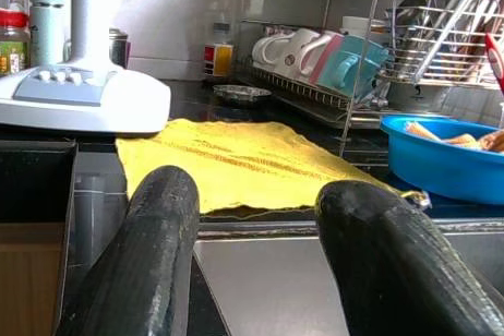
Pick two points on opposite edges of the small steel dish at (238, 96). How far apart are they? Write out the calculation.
Actual span ≈ 9.2 cm
Endpoints: (217, 96), (270, 96)
Apparent span = 270 - 217 = 53 px
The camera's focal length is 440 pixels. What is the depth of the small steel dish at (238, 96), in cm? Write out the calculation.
Depth = focal length × actual span / apparent span = 440 × 9.2 / 53 = 76.4 cm
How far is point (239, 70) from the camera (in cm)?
102.1
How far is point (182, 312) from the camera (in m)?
0.066
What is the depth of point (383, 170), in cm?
49.8
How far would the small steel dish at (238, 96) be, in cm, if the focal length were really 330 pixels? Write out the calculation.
Depth = focal length × actual span / apparent span = 330 × 9.2 / 53 = 57.3 cm
